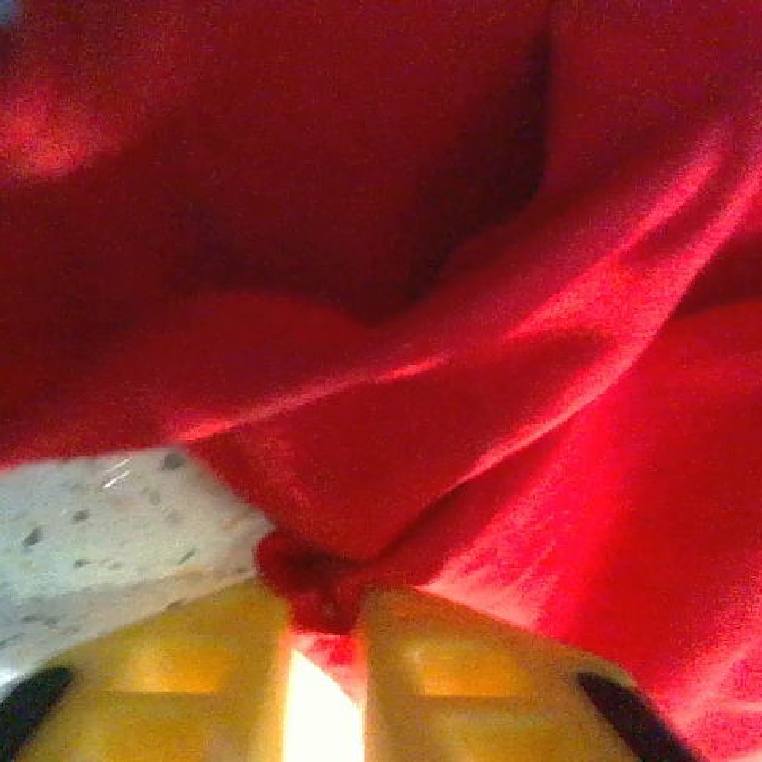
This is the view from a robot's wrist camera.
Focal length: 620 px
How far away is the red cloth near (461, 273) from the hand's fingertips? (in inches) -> 2.1 inches from the fingertips.
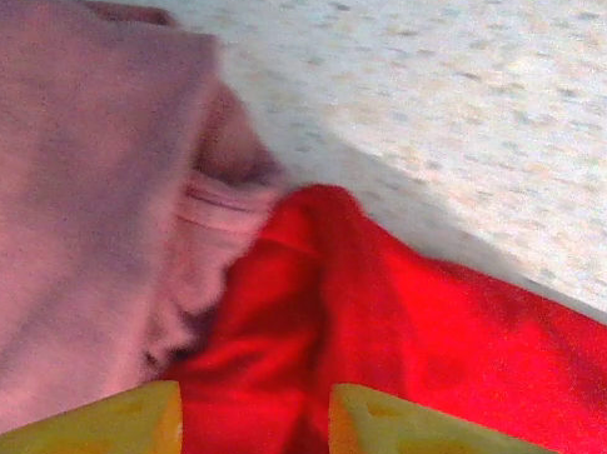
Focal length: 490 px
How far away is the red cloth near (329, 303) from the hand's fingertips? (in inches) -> 1.6 inches from the fingertips.
